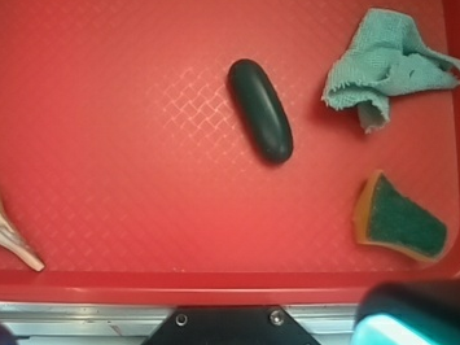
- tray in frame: yes
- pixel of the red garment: not found
